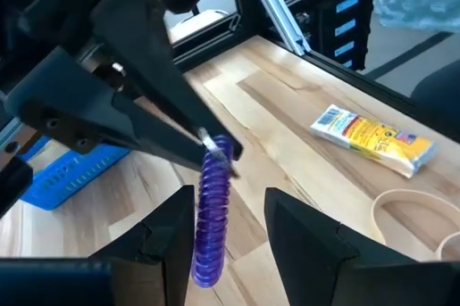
Prompt: From the middle of the image, which direction, left or right, should a sideways sweep go so that it reaches the border having never met the small packet located at (389,145)?
(A) left
(B) right
Response: A

Prompt: If we cropped this photo down to only its left half, would the small packet located at (389,145) still be in it?
(A) yes
(B) no
Response: B

